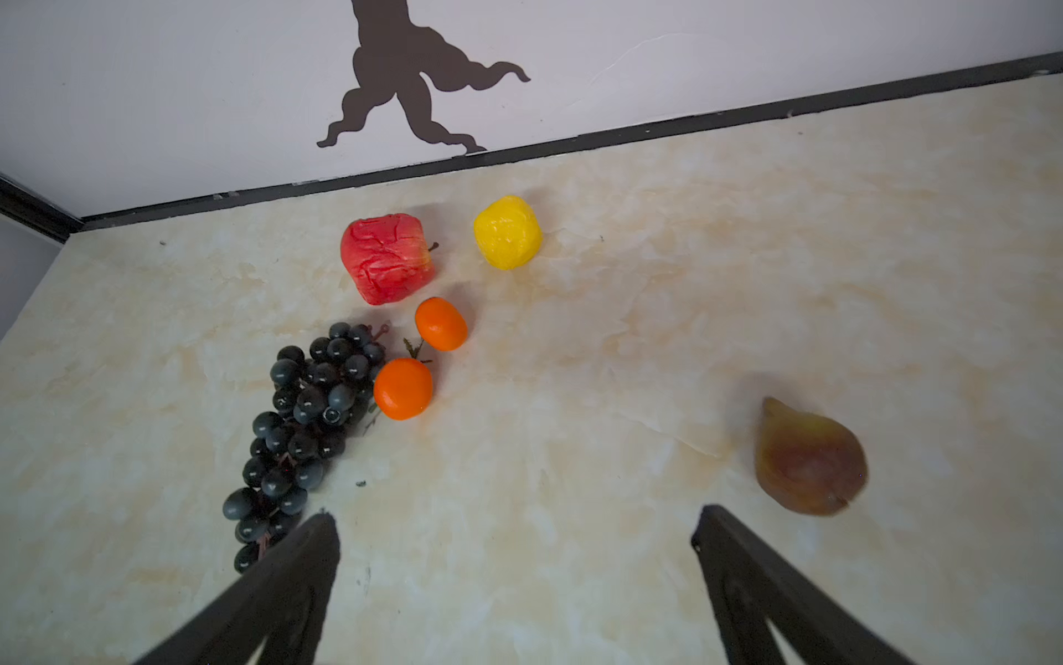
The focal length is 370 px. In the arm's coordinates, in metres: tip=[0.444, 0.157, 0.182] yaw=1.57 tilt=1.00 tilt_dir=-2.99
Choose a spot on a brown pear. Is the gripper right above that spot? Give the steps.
Brown pear: at (808, 461)
Where the gripper would land: (580, 541)
Error right in the image ≈ 0.122 m
Error up in the image ≈ 0.032 m
Image right, in the arm's axes = (cos(yaw), sin(yaw)) = (cos(1.57), sin(1.57)) = (0.001, 1.000)
Image up, in the arm's axes = (-sin(yaw), cos(yaw)) = (-1.000, 0.001)
Move = error right · image right + error up · image up = 0.122 · (0.001, 1.000) + 0.032 · (-1.000, 0.001) = (-0.032, 0.122) m
Target = tip + move = (0.444, 0.157) + (-0.032, 0.122) = (0.412, 0.279) m
Distance to move = √((-0.032)² + 0.122²) = 0.126 m
Lined up (within 0.02 m)? 0.126 ≥ 0.02, so no
